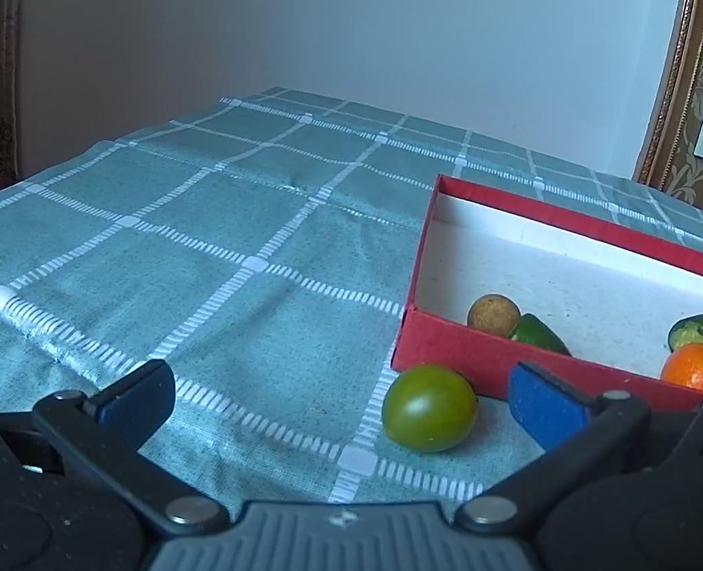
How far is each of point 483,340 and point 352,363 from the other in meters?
0.059

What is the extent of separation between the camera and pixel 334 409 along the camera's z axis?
200 millimetres

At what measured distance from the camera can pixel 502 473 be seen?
0.595 ft

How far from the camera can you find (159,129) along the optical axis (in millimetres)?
452

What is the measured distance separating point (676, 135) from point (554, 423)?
92.4 centimetres

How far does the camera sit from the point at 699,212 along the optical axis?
611 millimetres

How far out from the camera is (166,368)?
128mm

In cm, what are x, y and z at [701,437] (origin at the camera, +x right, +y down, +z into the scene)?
(6.2, 2.9, 7.2)

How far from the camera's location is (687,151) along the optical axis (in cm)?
80.1

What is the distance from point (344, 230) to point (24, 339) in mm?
212

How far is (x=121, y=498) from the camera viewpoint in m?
0.065

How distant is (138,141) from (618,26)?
0.836 m

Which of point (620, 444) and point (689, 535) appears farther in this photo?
point (620, 444)

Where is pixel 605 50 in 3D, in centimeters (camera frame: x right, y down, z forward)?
(47.0, -42.0, 77.5)

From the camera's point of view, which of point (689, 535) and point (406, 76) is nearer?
point (689, 535)

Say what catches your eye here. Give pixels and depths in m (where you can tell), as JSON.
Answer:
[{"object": "teal checked tablecloth", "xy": [192, 246], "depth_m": 0.281}, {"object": "red box", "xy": [584, 379]}, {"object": "brown round fruit", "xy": [493, 314], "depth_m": 0.233}, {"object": "green tomato", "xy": [427, 407], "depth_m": 0.174}]

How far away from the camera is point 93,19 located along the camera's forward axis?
757 mm

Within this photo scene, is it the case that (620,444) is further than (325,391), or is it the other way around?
(325,391)
